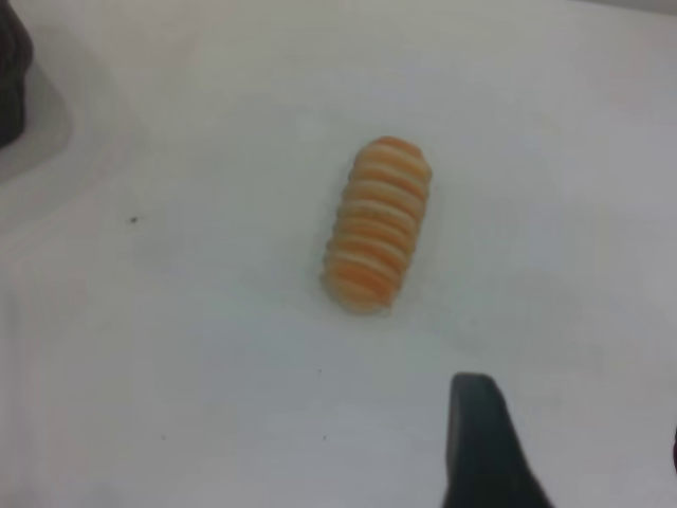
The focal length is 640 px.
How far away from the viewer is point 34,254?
0.490 meters

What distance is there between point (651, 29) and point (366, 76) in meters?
0.281

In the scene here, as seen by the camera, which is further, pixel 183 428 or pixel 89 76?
pixel 89 76

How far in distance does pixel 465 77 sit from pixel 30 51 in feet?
1.179

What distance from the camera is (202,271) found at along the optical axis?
19.16 inches

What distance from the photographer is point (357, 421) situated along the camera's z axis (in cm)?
43.6

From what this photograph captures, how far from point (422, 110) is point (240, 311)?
9.58 inches

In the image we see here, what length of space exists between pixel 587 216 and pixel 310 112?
24.6 cm

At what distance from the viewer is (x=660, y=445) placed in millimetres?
434

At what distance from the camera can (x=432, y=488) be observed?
41.8 cm

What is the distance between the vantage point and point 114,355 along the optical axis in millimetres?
454

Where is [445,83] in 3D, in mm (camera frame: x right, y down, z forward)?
(102, -159, 582)

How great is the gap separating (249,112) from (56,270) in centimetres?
20.5

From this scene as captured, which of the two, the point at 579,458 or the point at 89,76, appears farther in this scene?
the point at 89,76

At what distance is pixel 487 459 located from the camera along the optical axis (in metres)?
0.092

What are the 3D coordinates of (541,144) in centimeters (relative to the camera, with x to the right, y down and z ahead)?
(17.7, -9.8, 55.2)

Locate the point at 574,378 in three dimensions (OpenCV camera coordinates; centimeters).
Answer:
(17.0, 8.4, 45.5)

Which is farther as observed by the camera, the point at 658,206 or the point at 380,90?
the point at 380,90

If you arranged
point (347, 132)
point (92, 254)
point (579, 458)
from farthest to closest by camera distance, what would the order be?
point (347, 132) → point (92, 254) → point (579, 458)

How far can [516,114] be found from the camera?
1.860 feet

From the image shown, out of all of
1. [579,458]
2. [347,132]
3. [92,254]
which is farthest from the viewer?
[347,132]

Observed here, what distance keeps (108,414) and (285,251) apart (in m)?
0.170

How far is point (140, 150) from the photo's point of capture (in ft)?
1.765
